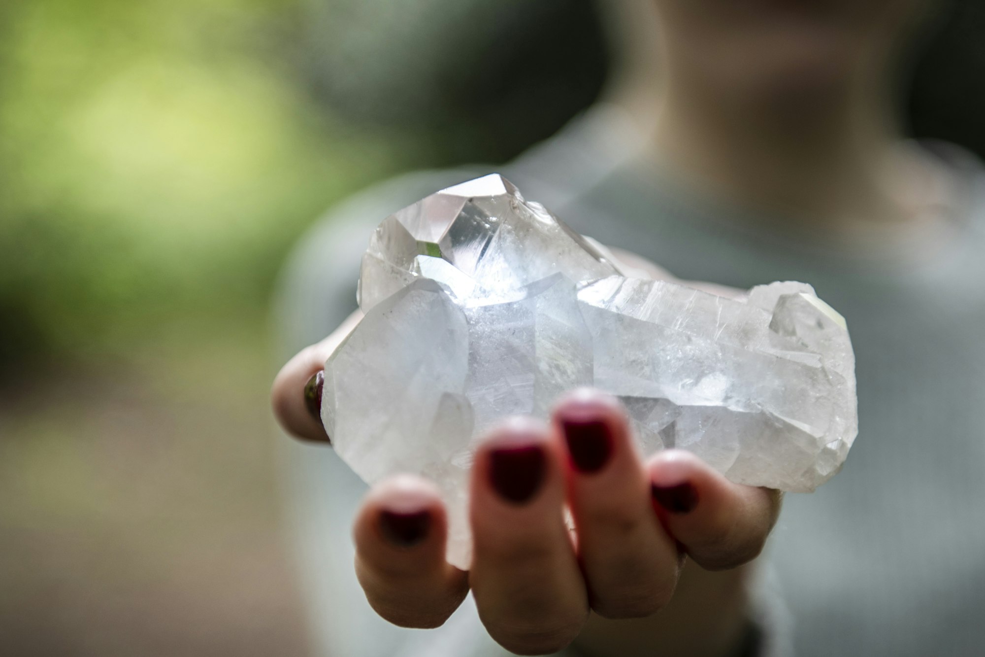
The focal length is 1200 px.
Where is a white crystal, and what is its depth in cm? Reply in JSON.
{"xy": [562, 332], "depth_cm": 22.3}
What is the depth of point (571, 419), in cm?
17.9
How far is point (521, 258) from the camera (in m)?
0.23
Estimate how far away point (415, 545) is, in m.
0.18
